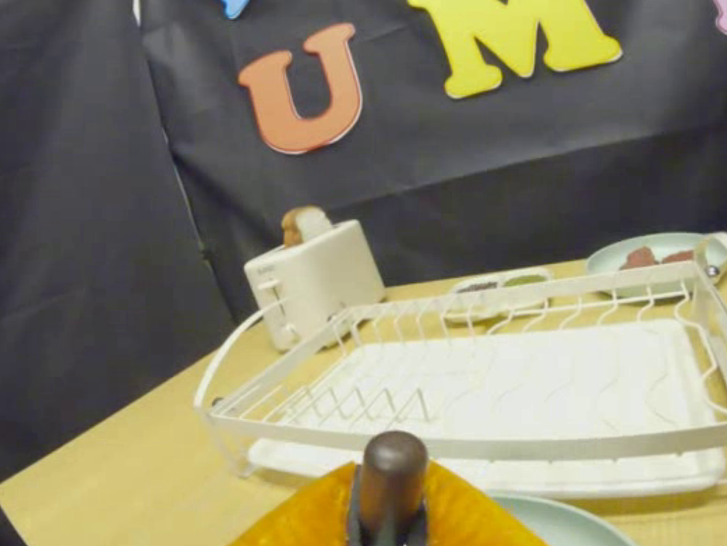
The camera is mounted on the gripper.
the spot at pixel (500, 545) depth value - 3.3 in
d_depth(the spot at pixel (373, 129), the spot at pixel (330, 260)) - 9.4 in
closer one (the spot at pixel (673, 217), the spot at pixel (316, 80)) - The spot at pixel (673, 217)
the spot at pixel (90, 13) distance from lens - 33.3 in
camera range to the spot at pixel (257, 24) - 35.1 in
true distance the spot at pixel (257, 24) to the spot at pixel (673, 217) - 39.7 in
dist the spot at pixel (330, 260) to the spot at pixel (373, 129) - 15.7 in
